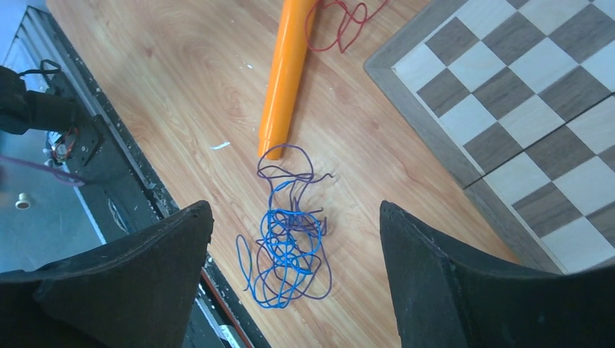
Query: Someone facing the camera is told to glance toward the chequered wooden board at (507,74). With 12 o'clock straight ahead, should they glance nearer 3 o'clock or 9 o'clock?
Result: 9 o'clock
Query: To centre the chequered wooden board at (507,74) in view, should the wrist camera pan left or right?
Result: right
